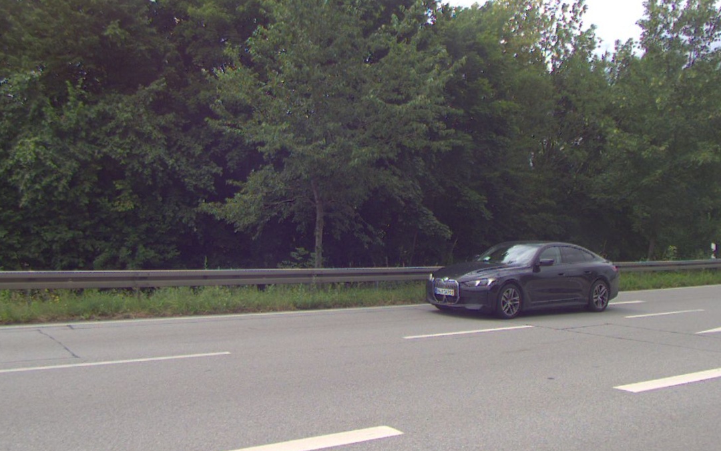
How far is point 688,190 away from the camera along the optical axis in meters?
27.8

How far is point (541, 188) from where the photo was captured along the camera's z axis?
32.4 meters

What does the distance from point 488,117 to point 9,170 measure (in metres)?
17.2

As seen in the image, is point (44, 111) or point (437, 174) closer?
point (44, 111)

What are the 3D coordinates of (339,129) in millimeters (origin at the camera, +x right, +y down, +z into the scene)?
(-573, -2376, 17139)

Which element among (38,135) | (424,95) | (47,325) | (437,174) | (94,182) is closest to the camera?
(47,325)

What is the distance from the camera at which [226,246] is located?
23.7m

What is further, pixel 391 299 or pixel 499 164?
pixel 499 164

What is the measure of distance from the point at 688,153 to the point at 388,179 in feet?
45.8

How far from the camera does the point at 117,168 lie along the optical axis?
69.5ft

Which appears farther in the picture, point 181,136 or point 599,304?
point 181,136

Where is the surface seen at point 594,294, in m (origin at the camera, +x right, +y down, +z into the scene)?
(4.97, 1.43, 14.71)

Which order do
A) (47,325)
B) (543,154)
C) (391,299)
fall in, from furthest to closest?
(543,154) → (391,299) → (47,325)

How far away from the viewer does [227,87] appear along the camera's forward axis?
54.4 ft

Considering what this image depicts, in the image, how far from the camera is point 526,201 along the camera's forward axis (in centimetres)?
3117

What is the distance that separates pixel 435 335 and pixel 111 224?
14.0m

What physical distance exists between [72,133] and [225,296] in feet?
32.5

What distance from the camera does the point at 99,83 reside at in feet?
81.1

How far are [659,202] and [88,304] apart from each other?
23.0 meters

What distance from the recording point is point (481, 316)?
12.2 m

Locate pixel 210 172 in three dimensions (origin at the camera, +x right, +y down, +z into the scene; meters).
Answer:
(-4.81, -1.63, 20.65)

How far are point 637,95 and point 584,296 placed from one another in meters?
16.8

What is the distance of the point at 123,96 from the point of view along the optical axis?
812 inches
